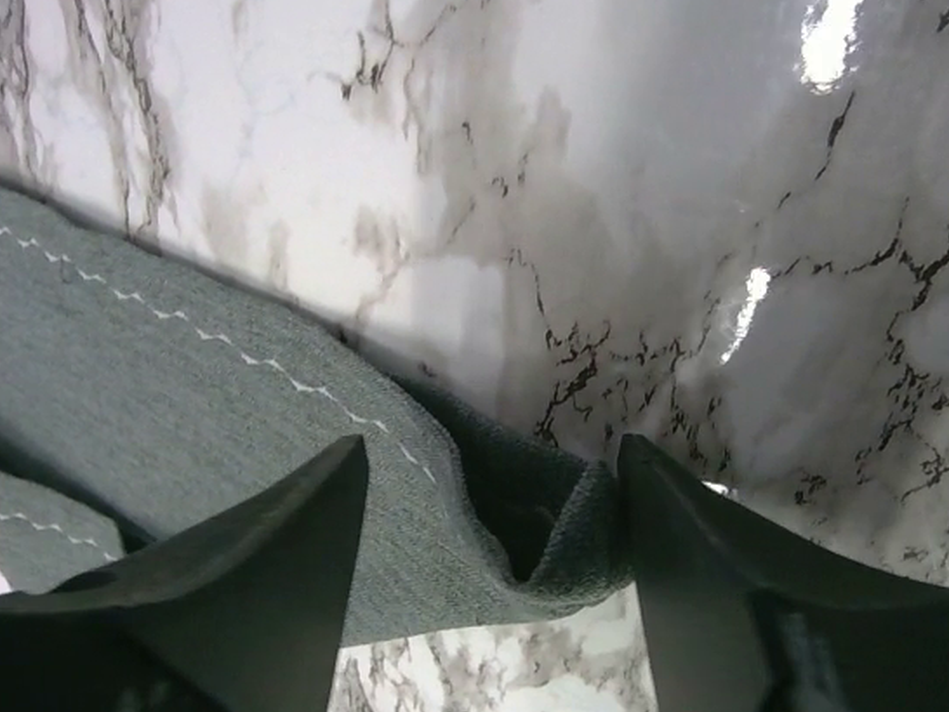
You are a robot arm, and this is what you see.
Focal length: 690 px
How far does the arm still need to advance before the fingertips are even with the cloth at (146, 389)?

0.080 metres

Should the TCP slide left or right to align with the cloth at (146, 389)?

left

